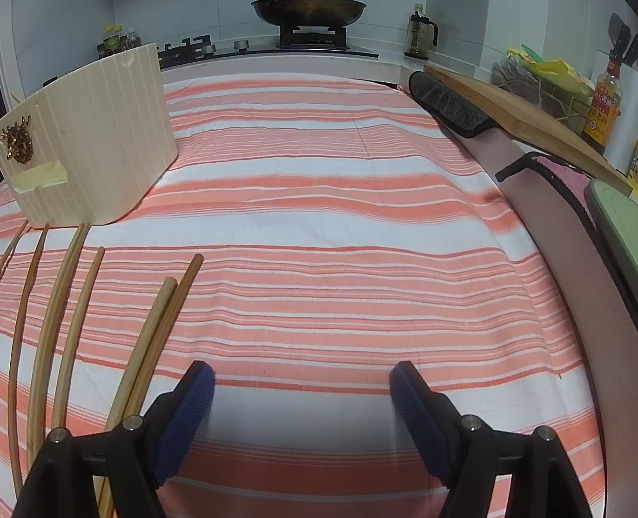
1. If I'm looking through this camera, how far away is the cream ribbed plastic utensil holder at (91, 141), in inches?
about 5.3 inches
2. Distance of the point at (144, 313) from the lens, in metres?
about 0.127 metres
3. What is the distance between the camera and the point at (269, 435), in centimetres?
about 9.3 centimetres
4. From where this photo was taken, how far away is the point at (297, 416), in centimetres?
about 9.9 centimetres
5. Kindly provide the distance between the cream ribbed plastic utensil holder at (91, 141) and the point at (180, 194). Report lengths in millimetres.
about 84 millimetres
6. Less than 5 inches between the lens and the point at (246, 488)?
yes
